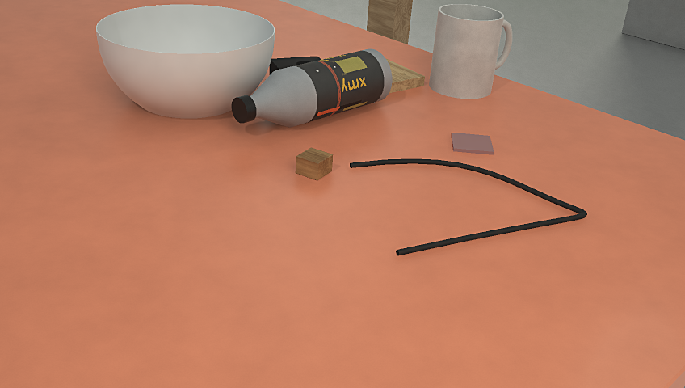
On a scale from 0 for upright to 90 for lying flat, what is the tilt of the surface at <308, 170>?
Roughly 0 deg
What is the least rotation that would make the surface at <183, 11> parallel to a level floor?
Roughly 88 deg
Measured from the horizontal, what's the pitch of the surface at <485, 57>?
Roughly 90 deg
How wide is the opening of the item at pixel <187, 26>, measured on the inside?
Roughly 0.211 meters
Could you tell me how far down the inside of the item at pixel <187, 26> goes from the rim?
Roughly 0.089 meters
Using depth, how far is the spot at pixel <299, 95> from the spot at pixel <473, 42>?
Roughly 0.273 meters
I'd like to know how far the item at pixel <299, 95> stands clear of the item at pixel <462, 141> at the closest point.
Roughly 0.108 meters
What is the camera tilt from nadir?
Roughly 62 deg
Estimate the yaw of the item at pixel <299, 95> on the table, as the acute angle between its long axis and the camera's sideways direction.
Roughly 44 deg
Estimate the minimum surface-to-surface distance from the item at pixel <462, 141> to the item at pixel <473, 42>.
Roughly 0.132 meters
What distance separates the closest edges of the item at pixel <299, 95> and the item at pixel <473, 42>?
Roughly 0.100 meters
